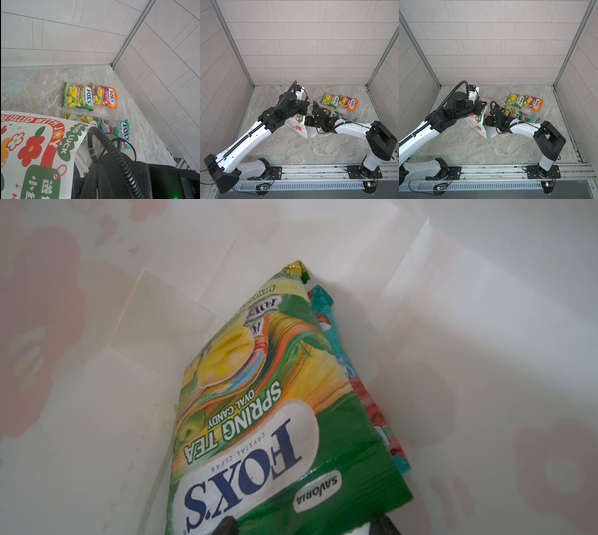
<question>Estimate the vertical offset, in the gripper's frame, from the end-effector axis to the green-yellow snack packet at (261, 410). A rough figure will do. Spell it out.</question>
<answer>Up by seven millimetres.</answer>
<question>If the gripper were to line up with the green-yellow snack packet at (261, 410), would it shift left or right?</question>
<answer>Left.</answer>
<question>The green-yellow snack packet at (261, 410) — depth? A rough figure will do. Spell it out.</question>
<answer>One hundred forty-five millimetres.</answer>
